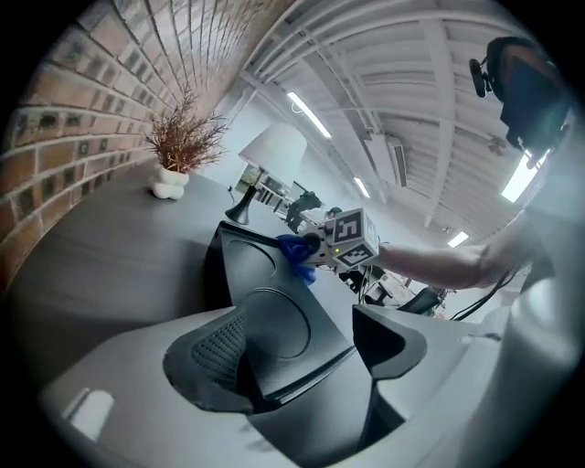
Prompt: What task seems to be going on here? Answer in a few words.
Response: Wiping a black object with a blue cloth

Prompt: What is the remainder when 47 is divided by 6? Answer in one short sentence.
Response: The remainder is 5.

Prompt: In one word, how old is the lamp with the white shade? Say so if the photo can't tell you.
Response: Unknown

Prompt: The cloth at (298, 253) and the spot at (274, 310): which one is nearer to the camera?
Response: the spot at (274, 310)

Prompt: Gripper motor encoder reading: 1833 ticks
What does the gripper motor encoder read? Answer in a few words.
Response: 1833 ticks

Prompt: What's the distance between the point at (318, 310) and the spot at (274, 310)?
Response: 0.074 meters

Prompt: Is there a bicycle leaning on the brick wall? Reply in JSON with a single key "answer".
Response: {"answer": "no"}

